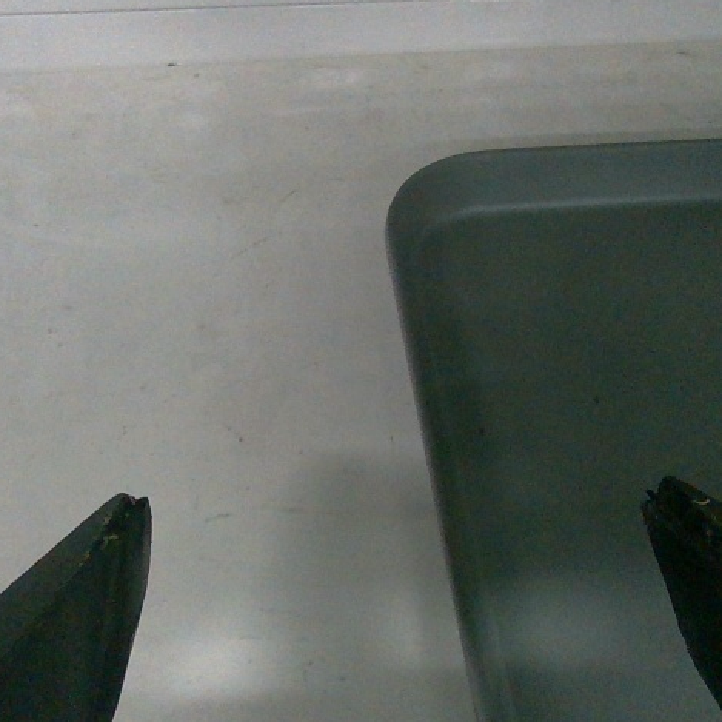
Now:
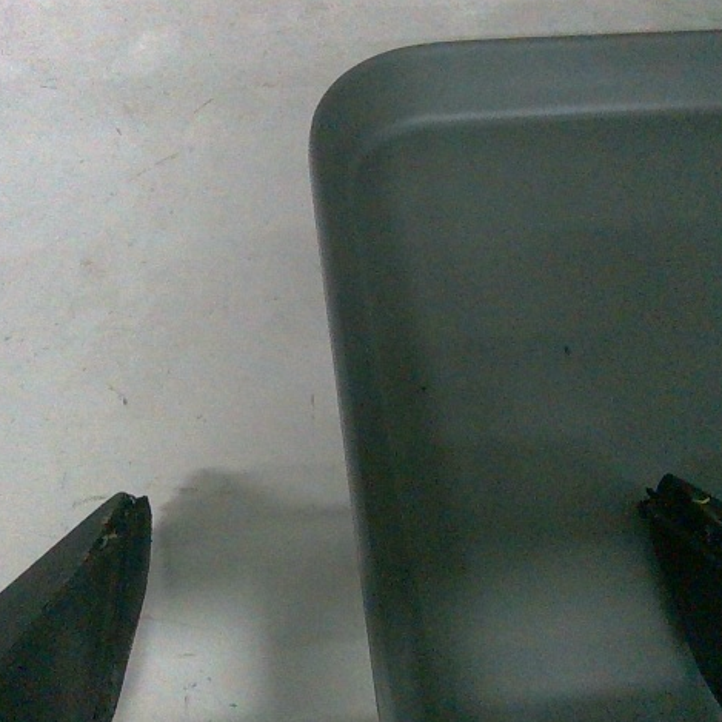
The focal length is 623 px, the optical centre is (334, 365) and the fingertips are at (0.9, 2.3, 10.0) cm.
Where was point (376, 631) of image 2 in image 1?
[458, 619]
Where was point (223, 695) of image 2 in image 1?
[334, 670]
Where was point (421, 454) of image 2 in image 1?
[480, 484]
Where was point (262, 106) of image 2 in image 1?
[336, 197]
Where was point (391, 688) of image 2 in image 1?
[474, 662]
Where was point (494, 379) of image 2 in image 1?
[539, 423]
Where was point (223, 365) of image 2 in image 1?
[318, 411]
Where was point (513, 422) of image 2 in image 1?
[555, 460]
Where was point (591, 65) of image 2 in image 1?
[608, 167]
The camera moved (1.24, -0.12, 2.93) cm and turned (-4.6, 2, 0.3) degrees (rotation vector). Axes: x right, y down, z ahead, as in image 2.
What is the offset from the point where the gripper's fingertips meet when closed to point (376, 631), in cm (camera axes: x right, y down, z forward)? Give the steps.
Match in image 1: (458, 619)
Lens distortion: small
With the camera's turn undone = (458, 619) rotated by (4.6, -2, -0.3) degrees = (433, 560)
Shift in y = 560 - 631 = -71 px
Pixels from centre = 560 - 365 = 195 px
Depth = (focal length × move down - pixels from centre × move ahead) / shift = (623 × (-0.12) - 195 × 2.93) / (-71) = (-74.76 - 571.35) / (-71) = -646.11 / (-71) = 9.1 cm
Right of the camera = (x - centre x) × depth / focal length = (376 - 334) × 9.1 / 623 = 0.6 cm
Down from the camera = (y - centre y) × depth / focal length = (631 - 365) × 9.1 / 623 = 3.9 cm
From the fingertips = (right, down, depth) - fingertips = (0.6, 3.9, 9.1) - (0.9, 2.3, 10.0) = (-0.3, 1.6, -0.9) cm
Between the fingers? yes
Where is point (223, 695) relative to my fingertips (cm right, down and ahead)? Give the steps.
Match in image 1: (334, 670)
Lens distortion: small
With the camera's turn undone = (334, 670) rotated by (4.6, -2, -0.3) degrees = (314, 610)
Shift in x = 314 - 223 = 91 px
Pixels from centre = 314 - 334 = -20 px
Depth = (focal length × move right - pixels from centre × move ahead) / shift = (623 × 1.24 - (-20) × 2.93) / 91 = (772.52 - (-58.6)) / 91 = 831.12 / 91 = 9.1 cm
Right of the camera = (x - centre x) × depth / focal length = (223 - 334) × 9.1 / 623 = -1.6 cm
Down from the camera = (y - centre y) × depth / focal length = (695 - 365) × 9.1 / 623 = 4.8 cm
From the fingertips = (right, down, depth) - fingertips = (-1.6, 4.8, 9.1) - (0.9, 2.3, 10.0) = (-2.5, 2.5, -0.9) cm
Between the fingers? maybe
